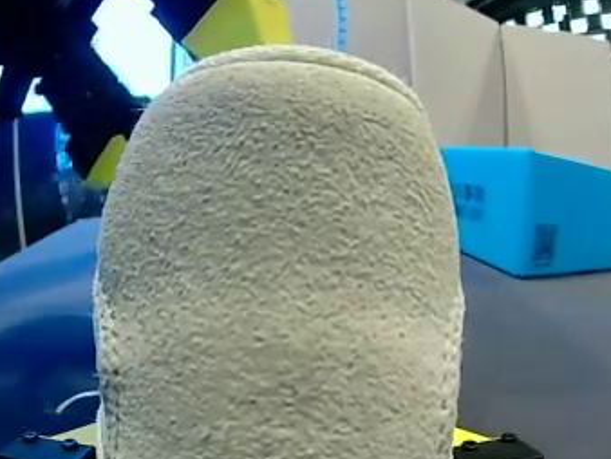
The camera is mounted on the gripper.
- Say the depth of the shoe at pixel column 277, row 248. Report lengths in cm. A rough figure will do.
- 6 cm.
- Say the depth of the spot at column 355, row 46. Report lengths in cm. A rough figure will do.
- 176 cm.
- Say the depth of the spot at column 476, row 132. Report lengths in cm. A rough figure will do.
- 196 cm.
- Say the depth of the spot at column 156, row 288. Report lengths in cm. A rough figure will do.
- 6 cm.
- Say the depth of the spot at column 384, row 2. Report lengths in cm. A rough figure will do.
- 171 cm.
- Say the depth of the spot at column 467, row 286. Report lengths in cm. A rough figure will do.
- 35 cm.
